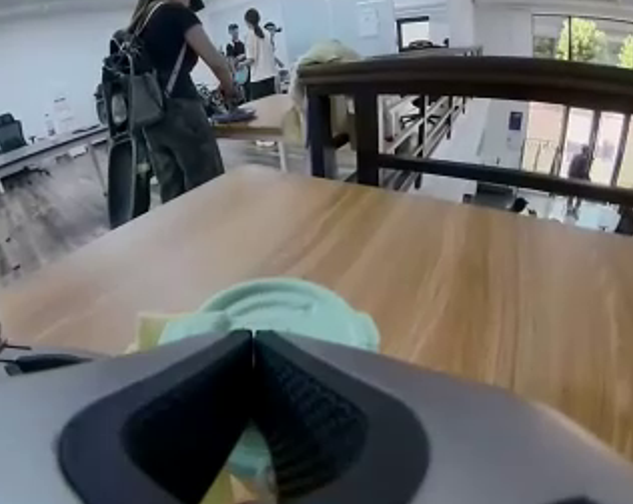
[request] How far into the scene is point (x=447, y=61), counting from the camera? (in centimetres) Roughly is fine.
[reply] 52 centimetres.
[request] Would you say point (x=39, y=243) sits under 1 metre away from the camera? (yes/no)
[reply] No.
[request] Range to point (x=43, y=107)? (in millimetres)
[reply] 3435 millimetres.
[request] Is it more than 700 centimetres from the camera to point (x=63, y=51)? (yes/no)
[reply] No.
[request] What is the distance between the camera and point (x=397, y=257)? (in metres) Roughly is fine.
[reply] 0.46 metres.
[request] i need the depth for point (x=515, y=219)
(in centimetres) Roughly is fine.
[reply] 52 centimetres.
